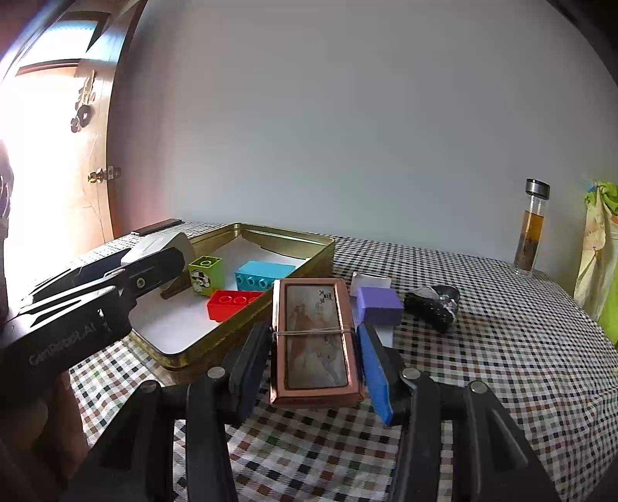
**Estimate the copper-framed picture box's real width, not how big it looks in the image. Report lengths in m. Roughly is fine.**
0.04 meters

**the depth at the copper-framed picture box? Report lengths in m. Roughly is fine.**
0.10 meters

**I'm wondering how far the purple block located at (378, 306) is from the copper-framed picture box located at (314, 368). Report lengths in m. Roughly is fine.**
0.11 meters

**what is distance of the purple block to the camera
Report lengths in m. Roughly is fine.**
0.20 meters

